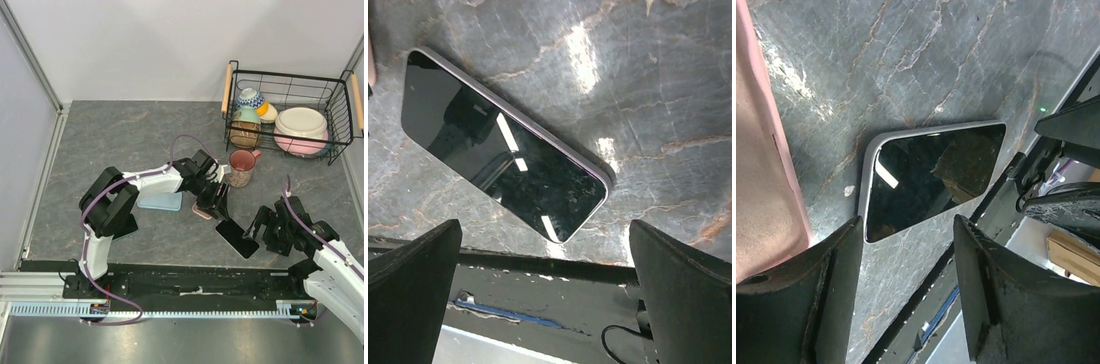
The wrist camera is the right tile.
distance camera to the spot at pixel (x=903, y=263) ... 244 millimetres
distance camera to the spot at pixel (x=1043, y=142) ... 336 millimetres
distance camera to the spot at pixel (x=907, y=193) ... 191 millimetres
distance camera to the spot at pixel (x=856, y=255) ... 126 millimetres
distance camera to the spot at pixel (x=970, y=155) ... 227 millimetres
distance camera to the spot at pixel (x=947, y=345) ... 415 millimetres
